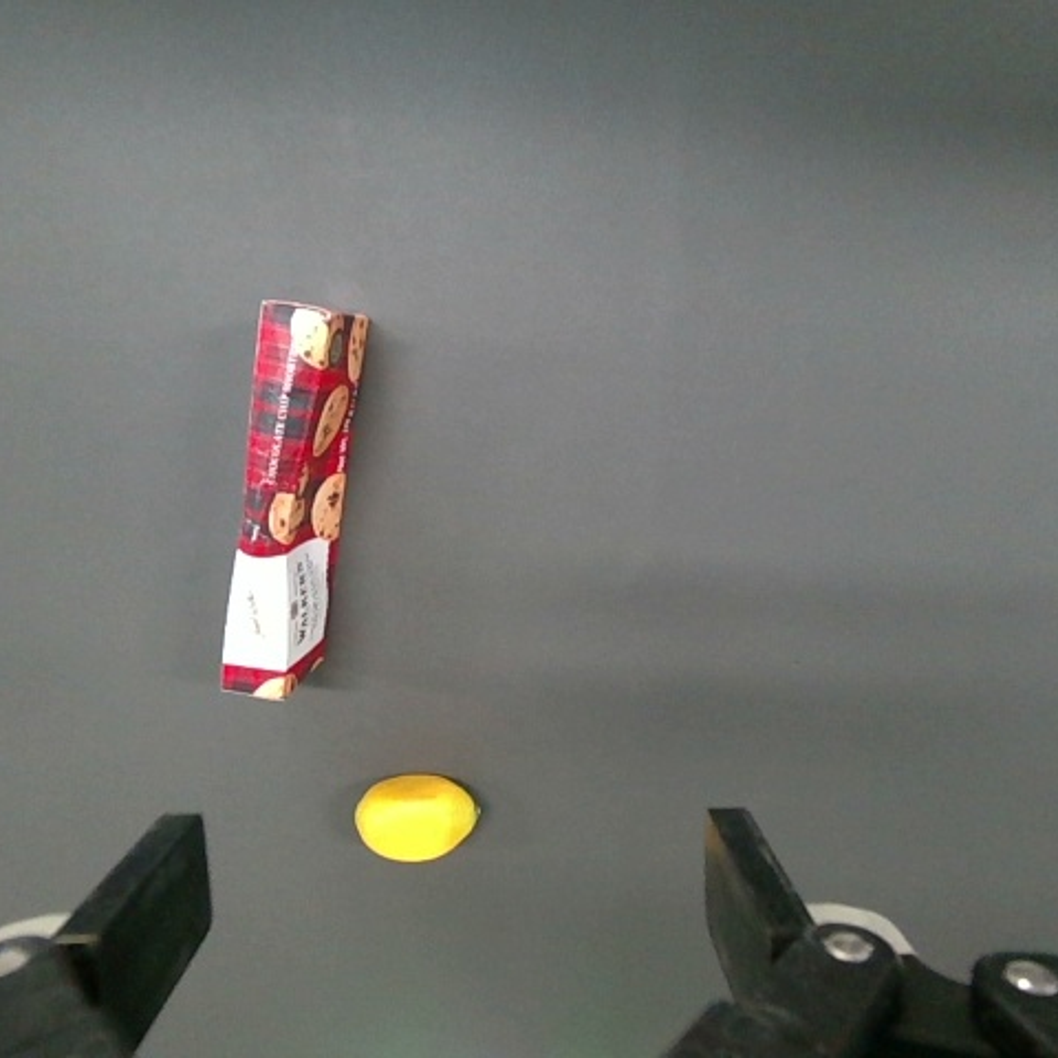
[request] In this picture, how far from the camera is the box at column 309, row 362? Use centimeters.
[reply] Approx. 46.4 cm.
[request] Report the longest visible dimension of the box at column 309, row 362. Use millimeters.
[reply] Approx. 224 mm.
